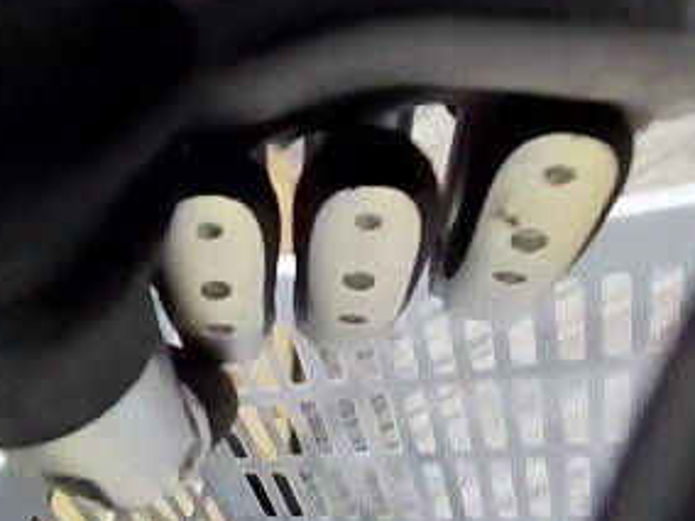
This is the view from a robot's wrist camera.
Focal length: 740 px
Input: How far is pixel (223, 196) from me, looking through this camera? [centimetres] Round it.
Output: 8
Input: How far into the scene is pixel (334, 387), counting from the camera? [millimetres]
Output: 292
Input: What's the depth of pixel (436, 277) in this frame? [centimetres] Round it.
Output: 11
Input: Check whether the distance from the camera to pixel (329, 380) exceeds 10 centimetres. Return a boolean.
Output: True
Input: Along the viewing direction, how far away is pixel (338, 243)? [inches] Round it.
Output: 4
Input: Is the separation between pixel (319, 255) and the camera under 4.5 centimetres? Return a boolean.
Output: False
